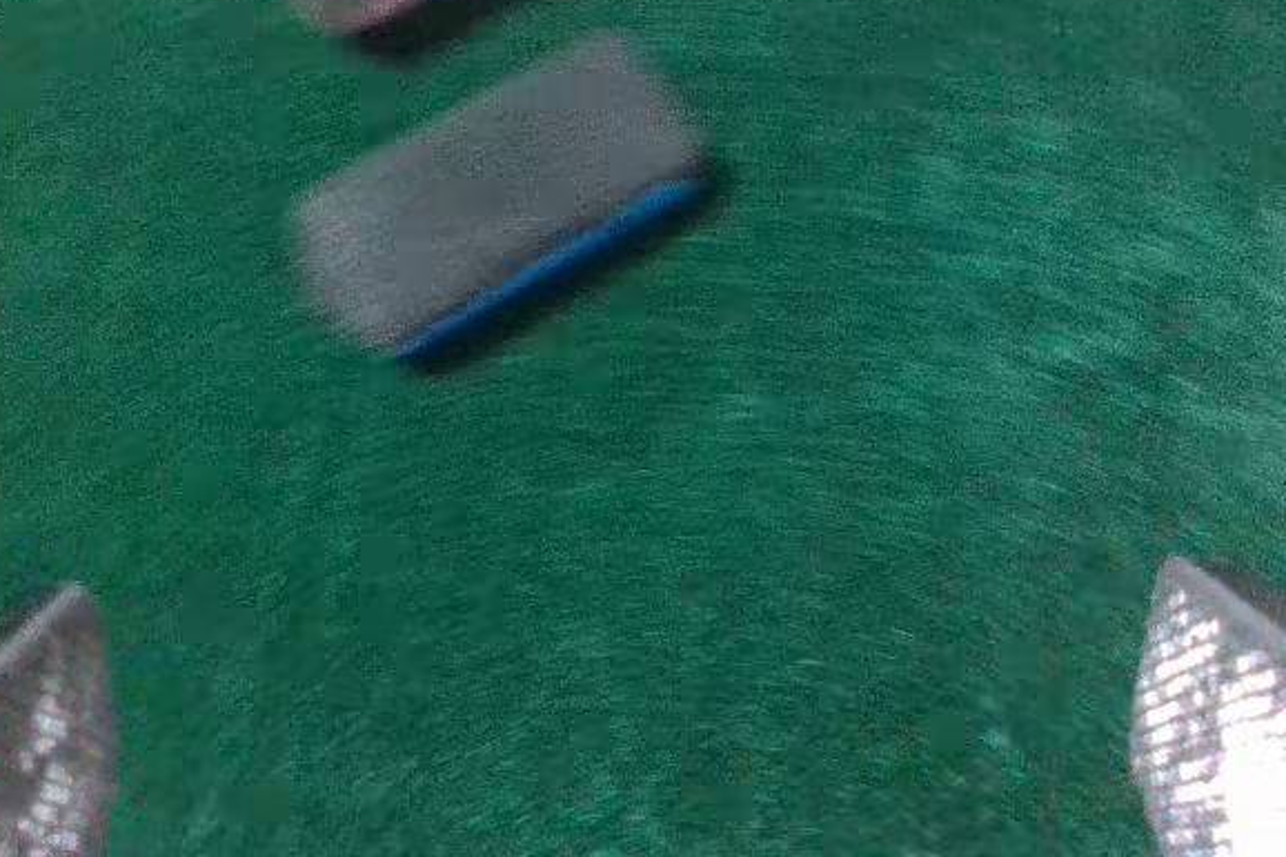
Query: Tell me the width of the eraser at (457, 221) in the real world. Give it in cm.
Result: roughly 5.8 cm
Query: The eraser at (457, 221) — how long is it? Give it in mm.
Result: Somewhere around 118 mm.
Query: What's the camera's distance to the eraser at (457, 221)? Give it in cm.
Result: 38.9 cm, roughly.
